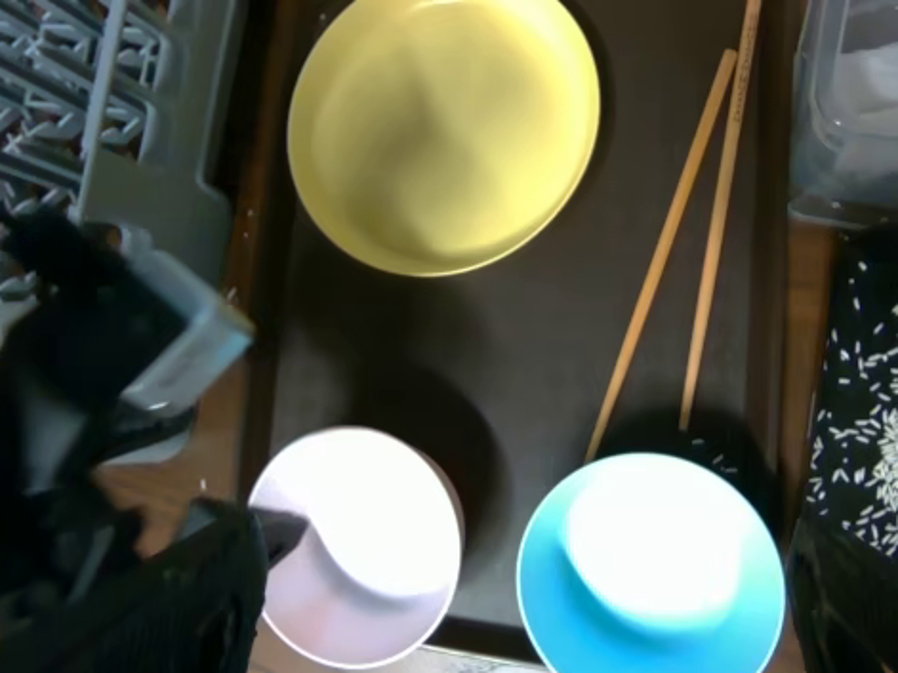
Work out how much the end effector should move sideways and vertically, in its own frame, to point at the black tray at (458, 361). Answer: Left: 36 millimeters, then down: 87 millimeters.
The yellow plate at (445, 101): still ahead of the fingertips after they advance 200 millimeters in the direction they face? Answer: Yes.
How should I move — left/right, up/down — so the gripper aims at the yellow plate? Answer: Left: 46 millimeters, then up: 48 millimeters.
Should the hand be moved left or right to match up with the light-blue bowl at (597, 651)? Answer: Right.
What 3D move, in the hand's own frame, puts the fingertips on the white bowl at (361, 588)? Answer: Left: 92 millimeters, then down: 205 millimeters, then forward: 191 millimeters.
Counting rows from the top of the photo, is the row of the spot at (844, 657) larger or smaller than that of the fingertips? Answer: Larger.
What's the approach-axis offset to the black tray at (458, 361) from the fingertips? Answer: About 246 millimeters.
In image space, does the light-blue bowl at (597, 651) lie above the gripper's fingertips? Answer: No.
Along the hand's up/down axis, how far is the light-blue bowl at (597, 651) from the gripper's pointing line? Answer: Down: 192 millimeters.
